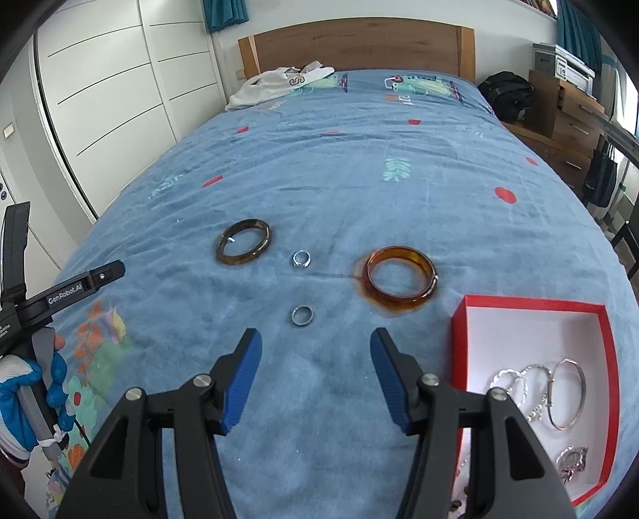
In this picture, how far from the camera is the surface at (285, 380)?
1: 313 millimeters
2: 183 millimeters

2

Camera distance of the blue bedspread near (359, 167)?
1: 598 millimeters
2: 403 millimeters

2

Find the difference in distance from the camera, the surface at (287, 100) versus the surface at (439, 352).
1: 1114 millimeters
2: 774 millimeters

2

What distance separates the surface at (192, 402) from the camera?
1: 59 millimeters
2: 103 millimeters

1

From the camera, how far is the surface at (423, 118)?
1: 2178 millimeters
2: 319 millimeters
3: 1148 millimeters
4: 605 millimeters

4

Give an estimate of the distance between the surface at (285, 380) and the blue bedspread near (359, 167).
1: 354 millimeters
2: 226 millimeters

1

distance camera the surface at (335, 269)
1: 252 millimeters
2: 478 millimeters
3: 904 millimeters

1

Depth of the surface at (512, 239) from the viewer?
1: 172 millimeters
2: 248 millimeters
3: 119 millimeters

2

